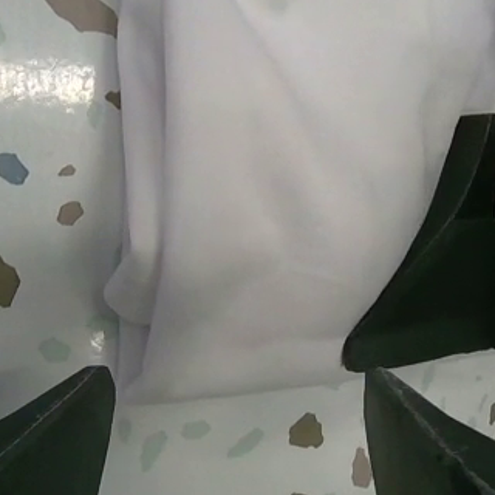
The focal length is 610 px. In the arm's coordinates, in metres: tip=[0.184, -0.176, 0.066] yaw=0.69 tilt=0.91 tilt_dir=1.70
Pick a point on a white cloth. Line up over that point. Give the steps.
White cloth: at (310, 47)
Going straight down, the gripper lands at: (157, 346)
Offset right in the image ~ 0.053 m
Offset up in the image ~ 0.095 m
Image right, in the arm's axes = (cos(yaw), sin(yaw)) = (cos(0.69), sin(0.69)) = (0.771, 0.637)
Image up, in the arm's axes = (-sin(yaw), cos(yaw)) = (-0.637, 0.771)
Move = offset right * image right + offset up * image up = 0.053 * (0.771, 0.637) + 0.095 * (-0.637, 0.771) = (-0.020, 0.107) m
New position = tip + move = (0.184, -0.176) + (-0.020, 0.107) = (0.164, -0.069) m
Length of the move = sqrt((-0.020)**2 + 0.107**2) = 0.109 m
Lined up to begin with (within 0.02 m)? 0.109 >= 0.02, so no
